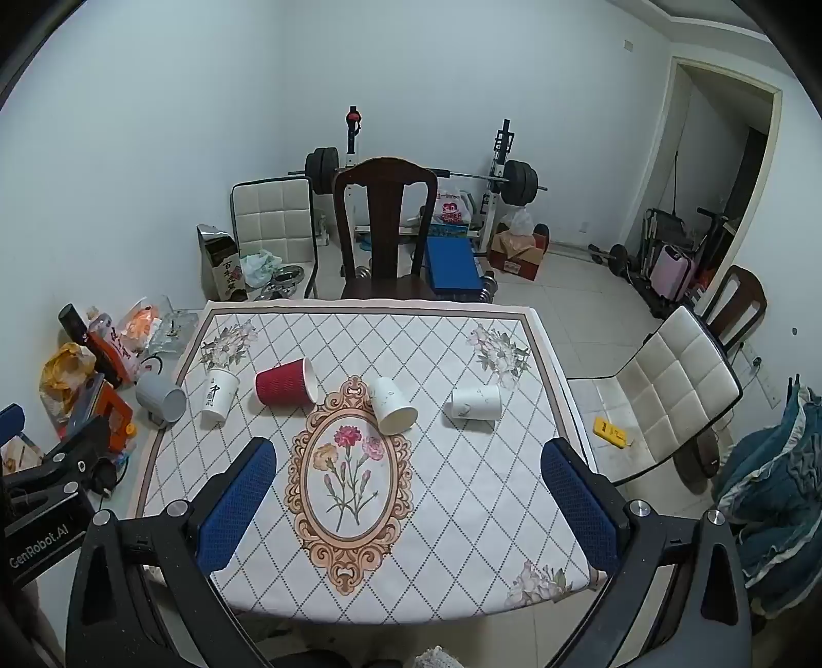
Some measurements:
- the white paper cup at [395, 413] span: 10.3 cm
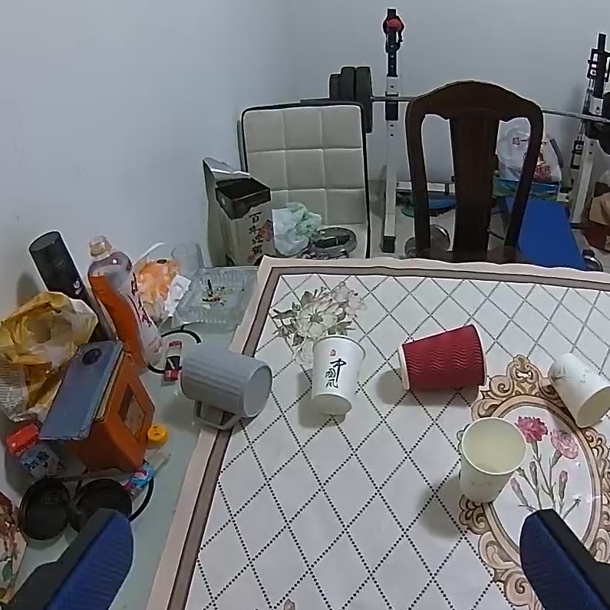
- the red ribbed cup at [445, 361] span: 10.9 cm
